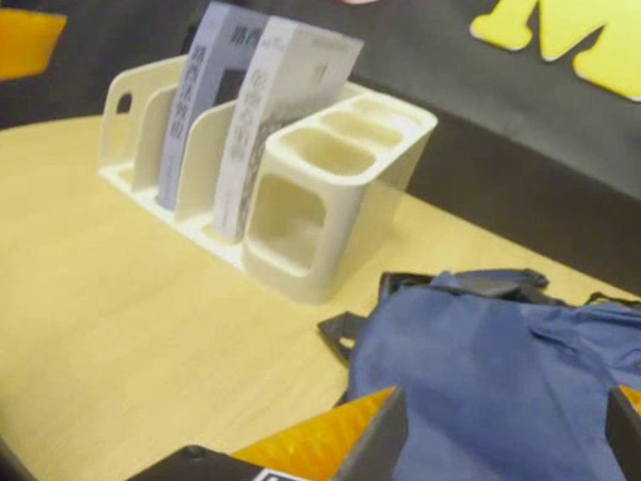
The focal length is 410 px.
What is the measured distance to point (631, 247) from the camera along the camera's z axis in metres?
0.54

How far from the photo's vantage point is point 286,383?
0.916 feet

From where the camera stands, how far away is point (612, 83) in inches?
20.06

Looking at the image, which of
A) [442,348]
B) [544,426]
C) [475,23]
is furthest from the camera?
[475,23]

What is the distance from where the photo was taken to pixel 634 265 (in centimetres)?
54.3

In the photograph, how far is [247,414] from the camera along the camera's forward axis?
0.25 metres

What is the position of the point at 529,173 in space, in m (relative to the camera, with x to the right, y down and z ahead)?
(0.341, -0.132, 0.615)

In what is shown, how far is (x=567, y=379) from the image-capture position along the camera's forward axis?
0.25m

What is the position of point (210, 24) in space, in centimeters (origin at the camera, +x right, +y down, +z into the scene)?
(-14.4, -24.2, 37.2)

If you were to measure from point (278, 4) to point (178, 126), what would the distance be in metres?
0.67

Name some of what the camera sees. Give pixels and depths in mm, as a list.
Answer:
- blue schoolbag (511,408): 228 mm

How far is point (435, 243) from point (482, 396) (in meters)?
0.36

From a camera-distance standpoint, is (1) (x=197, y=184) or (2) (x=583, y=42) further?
(2) (x=583, y=42)

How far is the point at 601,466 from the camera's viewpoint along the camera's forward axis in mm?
177

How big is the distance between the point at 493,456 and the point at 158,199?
0.45 meters

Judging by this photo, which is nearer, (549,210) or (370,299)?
(370,299)

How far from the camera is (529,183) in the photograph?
0.62m

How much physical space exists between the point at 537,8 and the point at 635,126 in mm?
313
